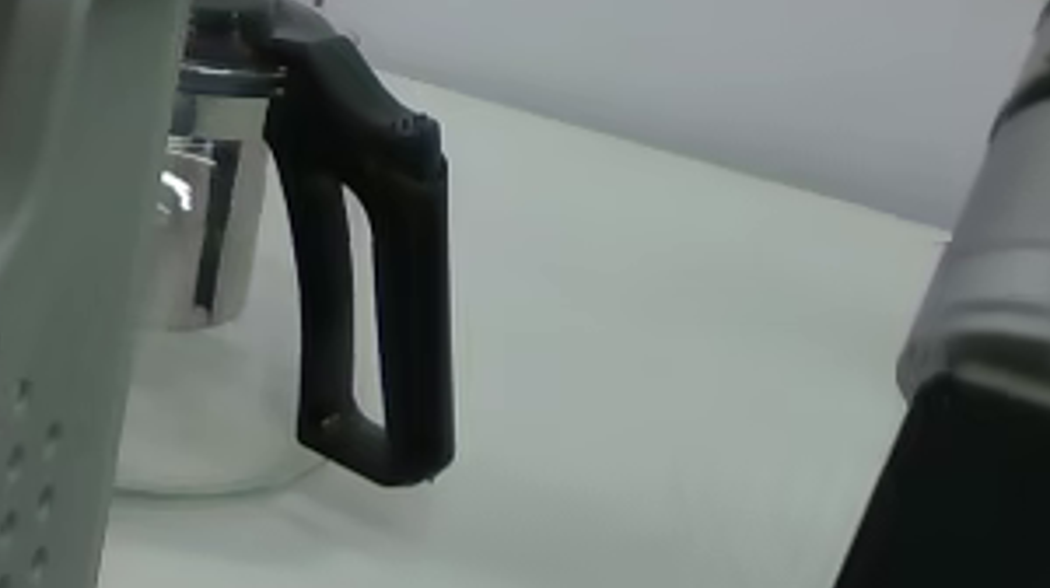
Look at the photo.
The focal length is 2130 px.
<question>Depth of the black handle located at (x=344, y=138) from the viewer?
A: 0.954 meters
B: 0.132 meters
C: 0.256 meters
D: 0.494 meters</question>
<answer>D</answer>
